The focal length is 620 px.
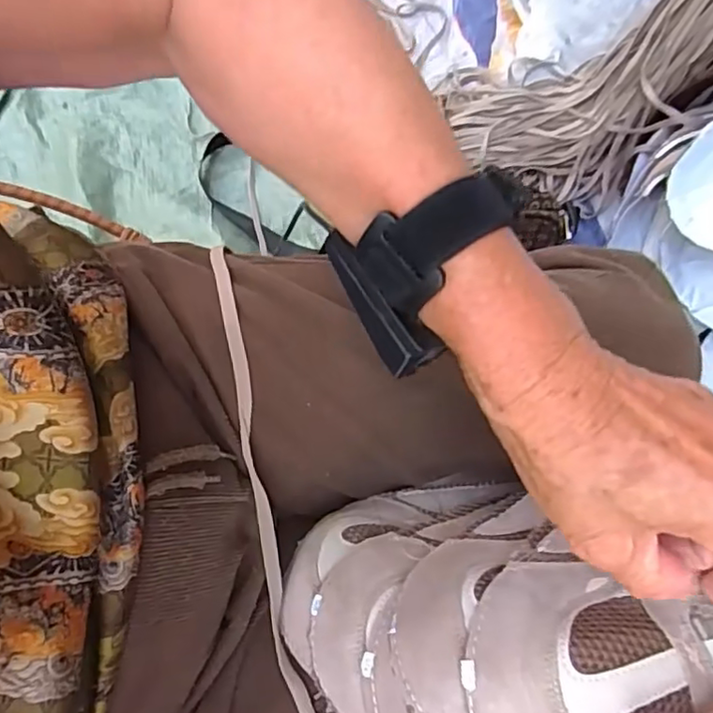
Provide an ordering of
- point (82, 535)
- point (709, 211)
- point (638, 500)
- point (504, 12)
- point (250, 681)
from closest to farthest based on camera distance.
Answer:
point (638, 500)
point (82, 535)
point (250, 681)
point (709, 211)
point (504, 12)

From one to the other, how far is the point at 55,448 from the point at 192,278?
0.164m

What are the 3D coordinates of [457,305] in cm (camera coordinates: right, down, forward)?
(3.5, -1.8, 22.0)

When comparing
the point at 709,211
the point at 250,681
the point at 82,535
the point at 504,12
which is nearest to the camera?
the point at 82,535

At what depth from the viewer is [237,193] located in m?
0.818

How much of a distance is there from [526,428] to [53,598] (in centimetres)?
18.2

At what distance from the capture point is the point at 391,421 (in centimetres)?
33.7

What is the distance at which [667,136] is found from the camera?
2.393 ft

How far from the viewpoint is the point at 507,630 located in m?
0.255

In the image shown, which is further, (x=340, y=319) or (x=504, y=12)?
(x=504, y=12)

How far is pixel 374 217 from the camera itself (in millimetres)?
225

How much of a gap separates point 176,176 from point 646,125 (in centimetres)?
57.4

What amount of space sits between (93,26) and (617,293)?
0.283 meters

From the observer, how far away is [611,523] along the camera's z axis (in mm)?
219

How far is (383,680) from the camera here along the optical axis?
276mm

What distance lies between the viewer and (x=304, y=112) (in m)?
0.219

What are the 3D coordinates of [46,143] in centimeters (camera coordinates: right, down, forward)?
(-40.8, -28.0, 79.6)

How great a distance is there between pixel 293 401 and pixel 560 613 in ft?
0.549

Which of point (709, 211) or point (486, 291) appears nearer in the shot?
point (486, 291)

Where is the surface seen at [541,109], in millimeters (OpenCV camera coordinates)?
(226, -302, 775)

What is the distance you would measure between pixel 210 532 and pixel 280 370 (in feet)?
0.309

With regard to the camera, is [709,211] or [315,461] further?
[709,211]

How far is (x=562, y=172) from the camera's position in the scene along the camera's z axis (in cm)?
79.0
